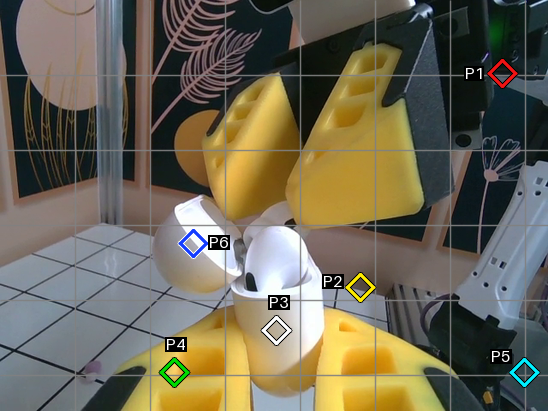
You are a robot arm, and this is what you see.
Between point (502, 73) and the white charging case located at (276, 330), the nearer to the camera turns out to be the white charging case located at (276, 330).
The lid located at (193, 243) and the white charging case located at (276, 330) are 2.8 centimeters apart.
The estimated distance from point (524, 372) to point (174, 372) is 68.6 centimeters.
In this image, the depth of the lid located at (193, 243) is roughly 8.1 centimeters.
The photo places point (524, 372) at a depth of 54.8 centimeters.
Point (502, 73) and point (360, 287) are 63.5 centimeters apart.
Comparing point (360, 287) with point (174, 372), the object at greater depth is point (360, 287).
